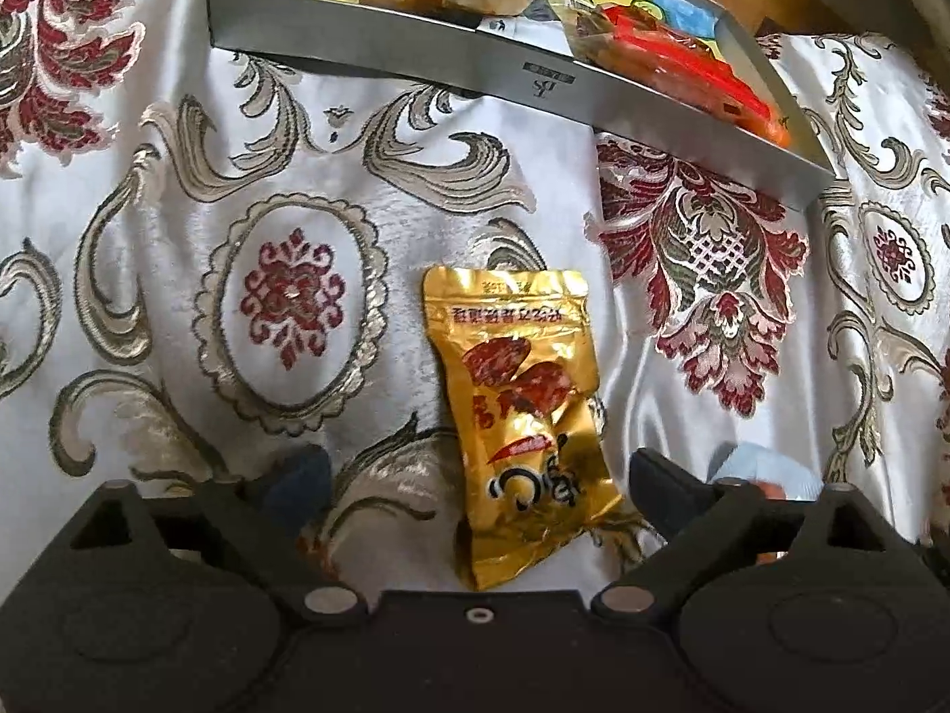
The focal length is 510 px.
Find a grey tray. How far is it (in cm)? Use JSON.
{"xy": [528, 69], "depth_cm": 20.4}
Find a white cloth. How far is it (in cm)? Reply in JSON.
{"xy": [136, 306], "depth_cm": 13.5}
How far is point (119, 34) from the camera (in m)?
0.143
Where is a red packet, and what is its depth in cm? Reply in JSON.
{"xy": [683, 61], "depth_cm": 19.2}
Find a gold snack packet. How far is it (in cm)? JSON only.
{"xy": [524, 416], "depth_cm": 16.0}
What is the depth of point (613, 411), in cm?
17.8
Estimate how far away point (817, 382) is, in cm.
21.4
